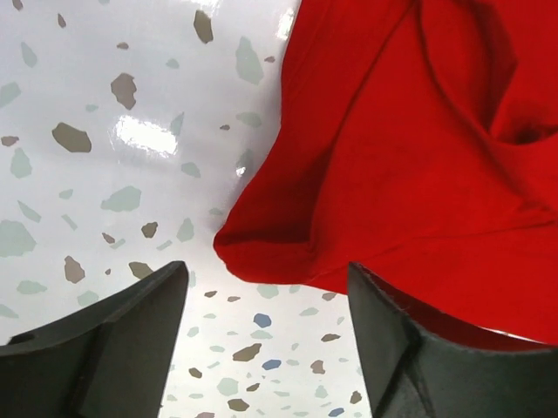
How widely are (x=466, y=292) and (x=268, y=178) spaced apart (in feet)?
0.618

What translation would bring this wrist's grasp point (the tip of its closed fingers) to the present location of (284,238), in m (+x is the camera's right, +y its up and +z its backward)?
(0.008, 0.008, -0.058)

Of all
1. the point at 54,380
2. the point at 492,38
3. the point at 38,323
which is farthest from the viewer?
the point at 38,323

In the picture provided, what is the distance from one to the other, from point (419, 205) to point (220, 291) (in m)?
0.146

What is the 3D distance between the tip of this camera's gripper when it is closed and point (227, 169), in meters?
0.072

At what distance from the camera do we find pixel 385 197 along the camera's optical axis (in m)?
0.209

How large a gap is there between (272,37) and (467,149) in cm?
13.2

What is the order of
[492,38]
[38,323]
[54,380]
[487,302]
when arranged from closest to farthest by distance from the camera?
[54,380] < [492,38] < [38,323] < [487,302]

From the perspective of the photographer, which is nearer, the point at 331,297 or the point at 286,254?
the point at 286,254

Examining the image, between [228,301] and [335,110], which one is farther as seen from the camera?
[228,301]

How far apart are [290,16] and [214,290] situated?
0.174m

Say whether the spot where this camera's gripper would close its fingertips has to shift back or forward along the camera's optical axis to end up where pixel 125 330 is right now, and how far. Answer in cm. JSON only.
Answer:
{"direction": "back", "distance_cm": 5.8}

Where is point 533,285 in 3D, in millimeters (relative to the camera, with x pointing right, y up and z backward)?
(201, -60, -272)

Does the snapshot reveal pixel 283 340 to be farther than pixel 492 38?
Yes

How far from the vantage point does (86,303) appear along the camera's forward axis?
0.227 metres

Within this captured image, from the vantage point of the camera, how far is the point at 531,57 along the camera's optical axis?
0.181 meters

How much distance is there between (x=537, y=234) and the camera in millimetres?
247

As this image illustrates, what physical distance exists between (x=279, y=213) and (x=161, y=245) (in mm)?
78

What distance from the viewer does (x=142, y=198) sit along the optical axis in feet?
0.645

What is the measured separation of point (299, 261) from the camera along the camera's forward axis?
20.9cm

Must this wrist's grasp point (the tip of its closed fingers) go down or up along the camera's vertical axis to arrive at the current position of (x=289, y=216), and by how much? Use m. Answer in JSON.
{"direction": "up", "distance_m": 0.022}

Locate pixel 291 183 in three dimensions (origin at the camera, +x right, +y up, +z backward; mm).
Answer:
(4, 16, -193)

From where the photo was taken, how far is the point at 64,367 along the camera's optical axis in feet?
0.212

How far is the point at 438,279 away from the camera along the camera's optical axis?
25.4 centimetres

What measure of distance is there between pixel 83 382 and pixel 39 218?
0.162 metres

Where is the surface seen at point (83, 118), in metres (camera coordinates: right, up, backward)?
(-0.103, 0.048, -0.172)

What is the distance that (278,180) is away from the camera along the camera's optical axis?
7.48 inches
